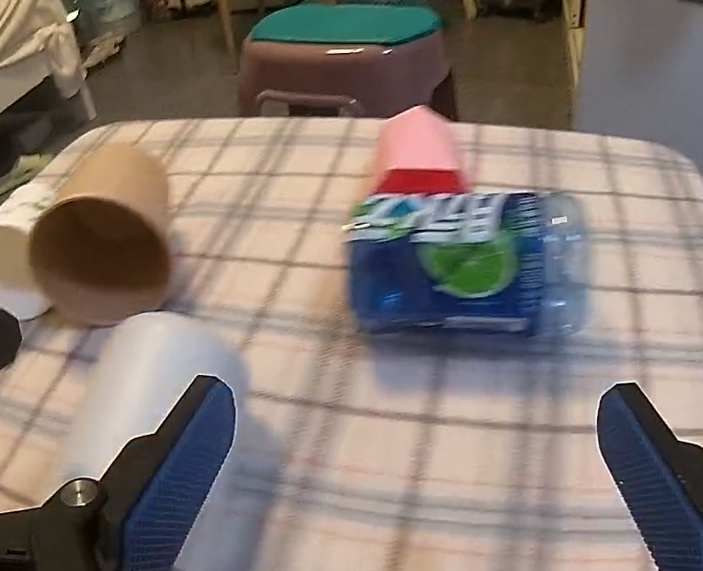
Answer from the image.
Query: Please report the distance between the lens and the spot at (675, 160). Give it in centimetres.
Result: About 35.6 centimetres.
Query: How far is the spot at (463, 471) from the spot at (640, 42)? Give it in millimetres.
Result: The distance is about 1150 millimetres.
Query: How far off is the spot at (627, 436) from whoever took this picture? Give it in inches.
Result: Roughly 3.6 inches.
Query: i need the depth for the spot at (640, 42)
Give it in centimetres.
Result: That's 98.1 centimetres.
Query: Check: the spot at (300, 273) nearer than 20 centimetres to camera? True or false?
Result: false
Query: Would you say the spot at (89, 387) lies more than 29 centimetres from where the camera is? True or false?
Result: false
